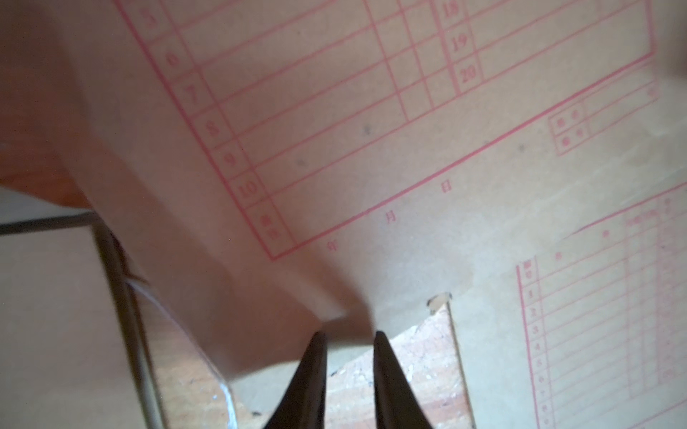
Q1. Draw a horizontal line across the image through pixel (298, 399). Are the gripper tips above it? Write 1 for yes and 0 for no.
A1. 1

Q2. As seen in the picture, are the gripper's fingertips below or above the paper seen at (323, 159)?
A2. below

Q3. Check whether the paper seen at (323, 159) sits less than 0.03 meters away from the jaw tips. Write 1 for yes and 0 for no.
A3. 0

